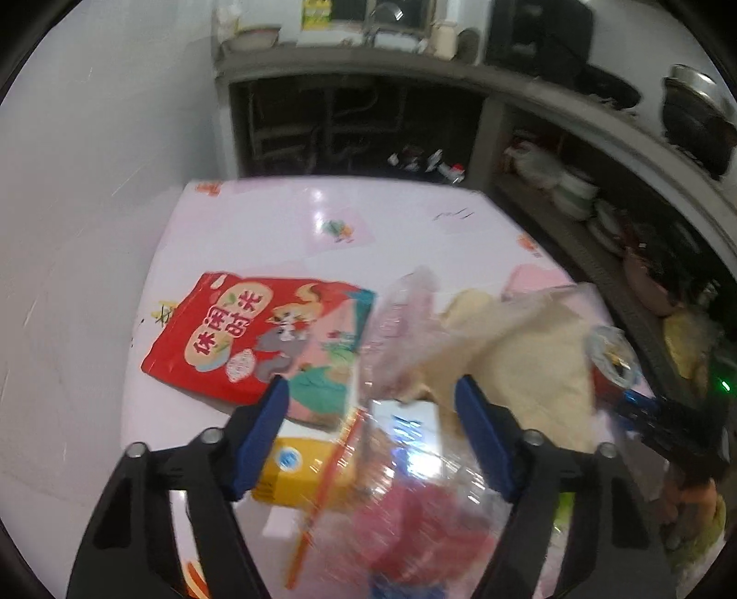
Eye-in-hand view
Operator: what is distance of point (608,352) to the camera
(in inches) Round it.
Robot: ~6 inches
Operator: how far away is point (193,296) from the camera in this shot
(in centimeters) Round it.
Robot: ~26 centimeters
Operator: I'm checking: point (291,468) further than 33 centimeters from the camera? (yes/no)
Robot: no
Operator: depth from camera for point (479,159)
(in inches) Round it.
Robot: ~39 inches
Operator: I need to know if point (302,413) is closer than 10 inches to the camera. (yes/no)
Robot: yes
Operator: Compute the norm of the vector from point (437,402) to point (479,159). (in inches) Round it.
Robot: ~44 inches
